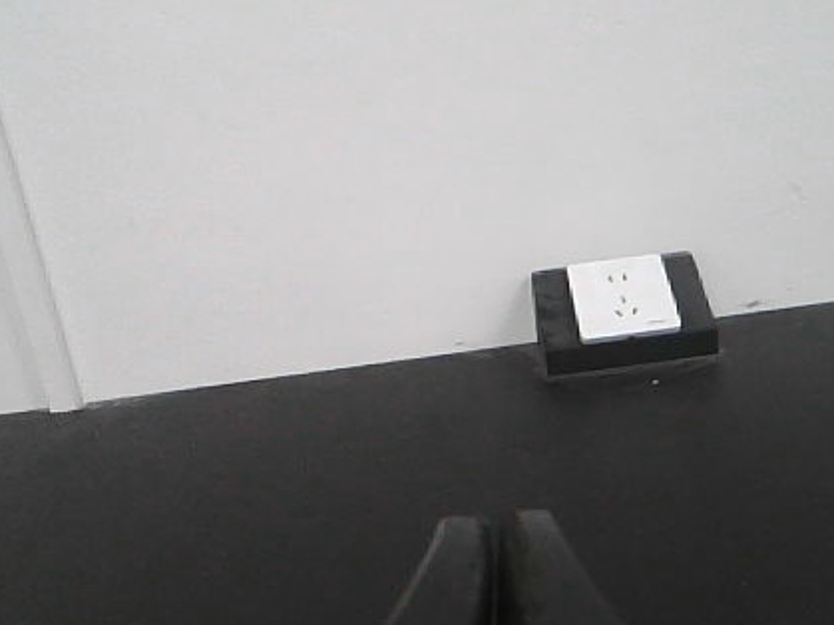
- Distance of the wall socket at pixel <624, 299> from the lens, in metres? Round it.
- Around 0.84 metres.
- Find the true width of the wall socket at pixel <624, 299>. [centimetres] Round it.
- 9 centimetres, roughly.
